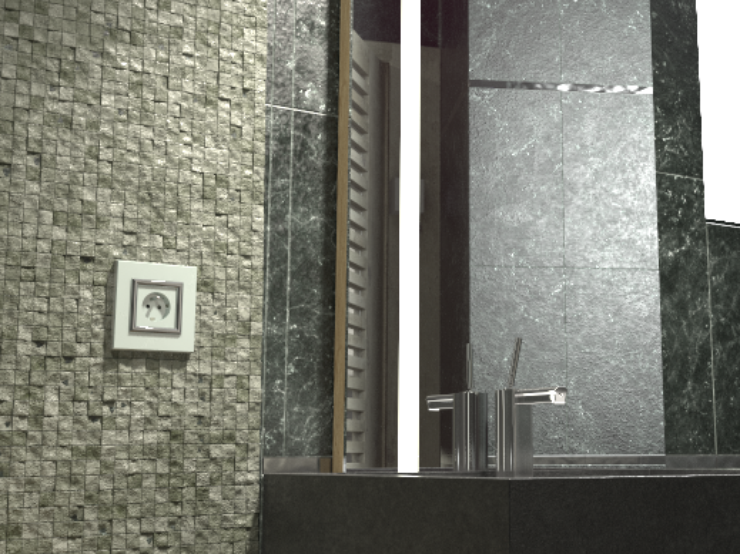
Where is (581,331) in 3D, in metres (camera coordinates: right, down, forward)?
(0.38, 0.10, 2.22)

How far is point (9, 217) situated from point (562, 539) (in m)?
0.88

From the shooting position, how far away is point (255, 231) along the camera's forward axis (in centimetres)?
196

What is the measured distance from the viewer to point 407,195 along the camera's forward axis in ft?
6.77

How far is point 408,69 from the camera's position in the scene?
6.88 ft

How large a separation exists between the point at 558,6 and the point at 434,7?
29 cm

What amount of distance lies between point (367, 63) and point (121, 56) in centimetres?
40

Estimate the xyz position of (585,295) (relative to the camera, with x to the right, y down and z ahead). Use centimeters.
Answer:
(39, 3, 224)

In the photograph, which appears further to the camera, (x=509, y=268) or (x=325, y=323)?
(x=509, y=268)

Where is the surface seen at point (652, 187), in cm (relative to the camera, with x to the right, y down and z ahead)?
(54, -17, 236)

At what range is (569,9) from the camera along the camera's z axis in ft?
7.55

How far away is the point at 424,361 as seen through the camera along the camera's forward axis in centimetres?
204

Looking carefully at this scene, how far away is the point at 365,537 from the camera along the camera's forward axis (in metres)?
1.65

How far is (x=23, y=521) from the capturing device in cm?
174

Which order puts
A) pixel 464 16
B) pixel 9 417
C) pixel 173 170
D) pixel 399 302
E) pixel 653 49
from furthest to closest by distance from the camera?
pixel 653 49 > pixel 464 16 > pixel 399 302 > pixel 173 170 > pixel 9 417

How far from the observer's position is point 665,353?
2.39 meters

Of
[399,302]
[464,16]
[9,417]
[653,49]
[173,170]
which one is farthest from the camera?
[653,49]

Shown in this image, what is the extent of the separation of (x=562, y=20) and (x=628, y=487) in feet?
3.57

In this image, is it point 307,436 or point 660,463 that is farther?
point 660,463

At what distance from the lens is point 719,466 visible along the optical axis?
95.4 inches

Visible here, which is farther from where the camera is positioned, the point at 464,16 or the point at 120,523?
the point at 464,16

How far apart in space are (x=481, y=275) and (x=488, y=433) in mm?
267

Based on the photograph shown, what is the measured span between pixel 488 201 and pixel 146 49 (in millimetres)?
634
